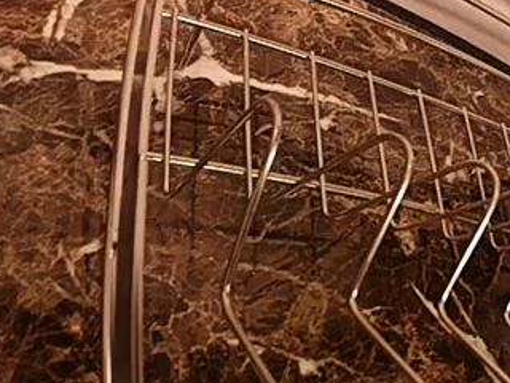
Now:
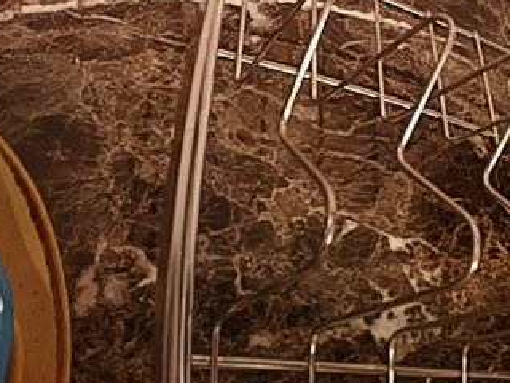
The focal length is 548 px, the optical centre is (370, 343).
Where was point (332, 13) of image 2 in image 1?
[254, 91]
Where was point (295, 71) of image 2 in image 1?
[202, 165]
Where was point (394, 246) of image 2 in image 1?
[304, 370]
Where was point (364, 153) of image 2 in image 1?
[275, 263]
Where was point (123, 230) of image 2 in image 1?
[7, 371]
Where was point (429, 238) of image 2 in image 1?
[344, 357]
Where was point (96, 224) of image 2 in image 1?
out of view
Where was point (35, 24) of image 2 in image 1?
out of view
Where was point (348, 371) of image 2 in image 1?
out of view
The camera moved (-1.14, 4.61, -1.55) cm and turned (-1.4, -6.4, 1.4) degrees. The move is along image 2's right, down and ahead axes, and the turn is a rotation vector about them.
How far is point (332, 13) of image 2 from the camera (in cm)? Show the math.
Same point in image 1: (254, 91)
Lens distortion: too large to triangulate
Depth ≈ 23.1 cm
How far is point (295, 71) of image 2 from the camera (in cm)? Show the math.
Same point in image 1: (202, 165)
Lens distortion: too large to triangulate
Depth ≈ 21.6 cm
